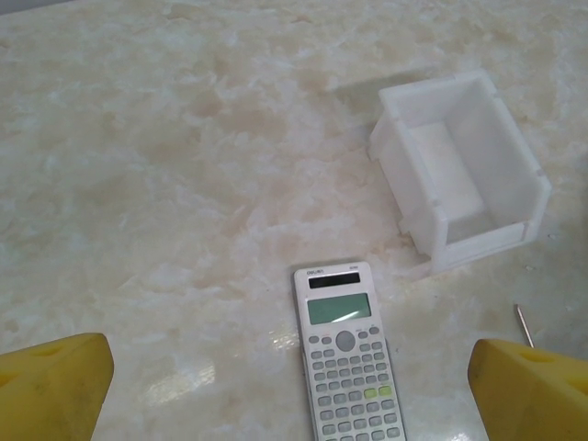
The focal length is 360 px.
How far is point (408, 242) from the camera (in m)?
0.388
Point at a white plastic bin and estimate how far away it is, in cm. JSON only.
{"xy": [470, 186], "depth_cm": 41.4}
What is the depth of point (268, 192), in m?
0.393
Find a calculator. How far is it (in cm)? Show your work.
Position in the image: (347, 367)
Edges: (304, 363), (387, 349)
Span in pixels = √((387 - 304)² + (363 - 349)²) = 84 px
True span ≈ 8.0 cm
Distance = focal length · true span / span in pixels = 360 · 8.0 / 84 = 34.3 cm
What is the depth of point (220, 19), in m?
0.461
